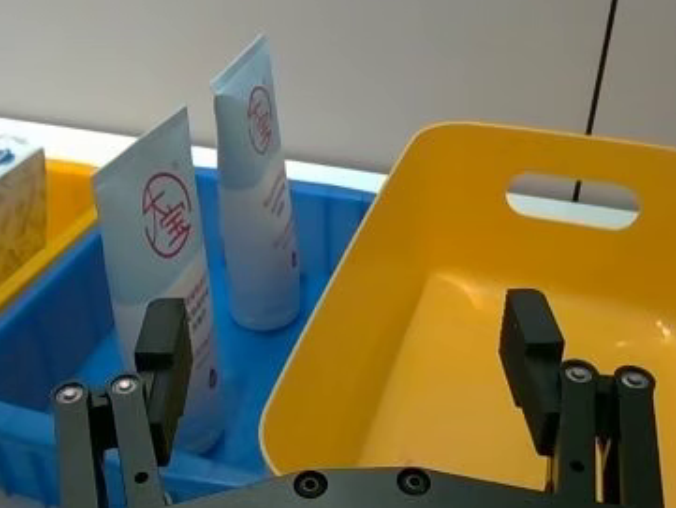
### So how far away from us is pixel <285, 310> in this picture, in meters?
I'd estimate 0.458 m.

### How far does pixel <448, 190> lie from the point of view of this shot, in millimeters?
Approximately 467 mm.

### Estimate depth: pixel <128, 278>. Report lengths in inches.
Somewhere near 11.8 in.

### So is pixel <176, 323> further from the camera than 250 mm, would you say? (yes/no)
no

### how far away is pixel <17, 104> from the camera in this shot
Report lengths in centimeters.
Around 73.3 cm.

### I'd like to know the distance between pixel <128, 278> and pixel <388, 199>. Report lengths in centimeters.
Roughly 15.6 cm.

